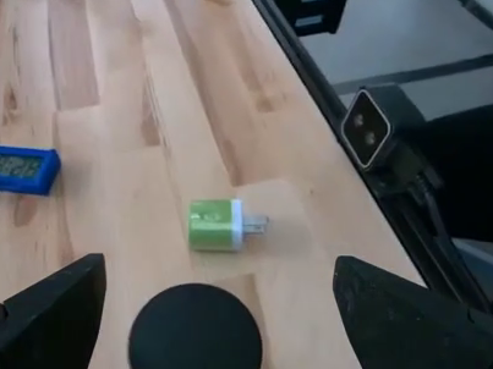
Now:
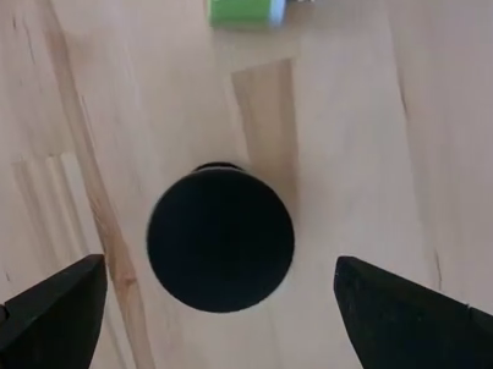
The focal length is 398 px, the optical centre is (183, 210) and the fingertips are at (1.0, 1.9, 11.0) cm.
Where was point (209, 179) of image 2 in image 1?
[189, 291]
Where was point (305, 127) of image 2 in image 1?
[271, 326]
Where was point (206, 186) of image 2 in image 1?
[186, 297]
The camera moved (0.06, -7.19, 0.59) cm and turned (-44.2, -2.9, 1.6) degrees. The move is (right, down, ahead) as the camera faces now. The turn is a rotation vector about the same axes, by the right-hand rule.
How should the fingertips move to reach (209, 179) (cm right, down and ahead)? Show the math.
In image 1: (189, 291)
Lens distortion: small
Without the rotation = (189, 291) rotated by (44.2, 2.9, -1.6) degrees = (211, -46)
Shift in y = -46 - 179 = -225 px
Pixels from centre = -46 - 210 = -256 px
Depth = (focal length · move down - pixels from centre · move ahead) / shift = (398 · (-7.19) - (-256) · 0.59) / (-225) = (-2861.62 - (-151.04)) / (-225) = -2710.58 / (-225) = 12.0 cm
Right of the camera = (x - centre x) · depth / focal length = (209 - 183) · 12.0 / 398 = 0.8 cm
Down from the camera = (y - centre y) · depth / focal length = (179 - 210) · 12.0 / 398 = -0.9 cm
From the fingertips = (right, down, depth) - fingertips = (0.8, -0.9, 12.0) - (1.0, 1.9, 11.0) = (-0.2, -2.8, 1.0) cm
Between the fingers? no
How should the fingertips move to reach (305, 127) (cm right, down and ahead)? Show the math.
In image 1: (271, 326)
Lens distortion: small
Without the rotation = (271, 326) rotated by (44.2, 2.9, -1.6) degrees = (301, -5)
Shift in y = -5 - 127 = -132 px
Pixels from centre = -5 - 210 = -215 px
Depth = (focal length · move down - pixels from centre · move ahead) / shift = (398 · (-7.19) - (-215) · 0.59) / (-132) = (-2861.62 - (-126.85)) / (-132) = -2734.77 / (-132) = 20.7 cm
Right of the camera = (x - centre x) · depth / focal length = (305 - 183) · 20.7 / 398 = 6.3 cm
Down from the camera = (y - centre y) · depth / focal length = (127 - 210) · 20.7 / 398 = -4.3 cm
From the fingertips = (right, down, depth) - fingertips = (6.3, -4.3, 20.7) - (1.0, 1.9, 11.0) = (5.3, -6.2, 9.7) cm
Between the fingers? no
